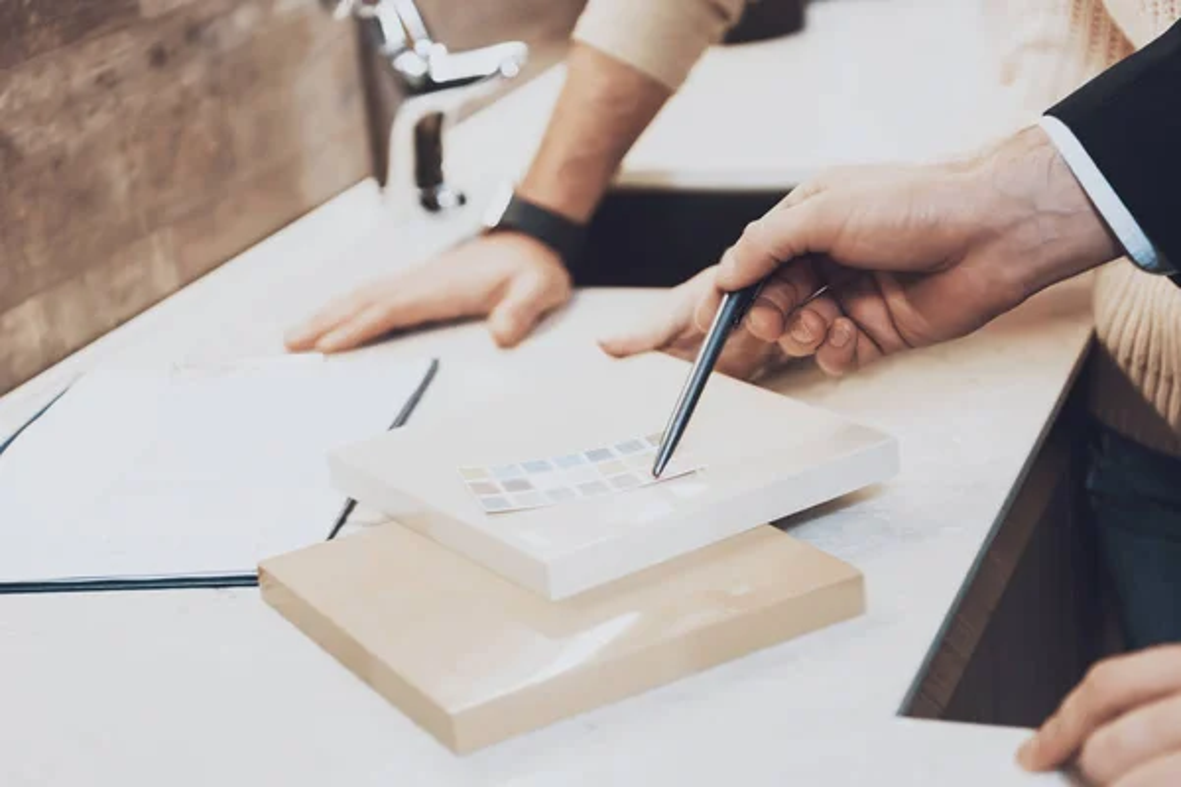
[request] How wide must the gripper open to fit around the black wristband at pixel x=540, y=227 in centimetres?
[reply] 1.8
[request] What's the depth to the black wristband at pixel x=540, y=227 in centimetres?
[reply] 132.1
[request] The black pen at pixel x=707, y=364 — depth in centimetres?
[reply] 96.2
